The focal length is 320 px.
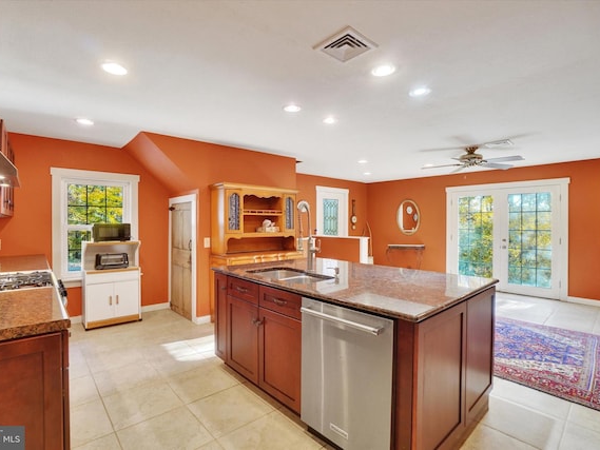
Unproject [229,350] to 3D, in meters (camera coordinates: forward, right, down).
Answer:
(2.75, -0.62, 1.10)

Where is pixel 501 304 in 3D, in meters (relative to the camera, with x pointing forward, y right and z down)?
(5.27, 3.28, 1.29)

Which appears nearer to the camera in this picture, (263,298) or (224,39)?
(224,39)

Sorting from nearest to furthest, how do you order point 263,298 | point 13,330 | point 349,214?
point 13,330 < point 263,298 < point 349,214

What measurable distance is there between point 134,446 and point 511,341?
381 cm

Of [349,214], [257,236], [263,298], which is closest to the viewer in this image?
[263,298]

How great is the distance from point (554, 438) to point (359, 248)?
4480 mm

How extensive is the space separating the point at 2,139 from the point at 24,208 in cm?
158

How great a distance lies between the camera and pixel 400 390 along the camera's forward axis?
1.57 metres

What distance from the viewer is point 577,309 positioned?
4.99 m

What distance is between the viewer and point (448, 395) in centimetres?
181

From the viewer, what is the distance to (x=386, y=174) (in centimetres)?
678

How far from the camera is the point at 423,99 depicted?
8.79 ft

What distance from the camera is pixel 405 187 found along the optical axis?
748 cm

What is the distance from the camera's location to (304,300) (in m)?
2.00

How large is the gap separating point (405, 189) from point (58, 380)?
7257 millimetres

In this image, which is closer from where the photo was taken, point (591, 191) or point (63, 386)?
point (63, 386)

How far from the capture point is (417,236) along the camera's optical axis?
287 inches

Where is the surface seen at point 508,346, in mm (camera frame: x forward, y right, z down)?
(3510, 2262, 1318)

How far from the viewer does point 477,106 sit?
286 centimetres

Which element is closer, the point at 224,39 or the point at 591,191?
the point at 224,39

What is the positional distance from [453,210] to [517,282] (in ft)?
5.75

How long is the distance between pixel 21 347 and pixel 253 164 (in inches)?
147
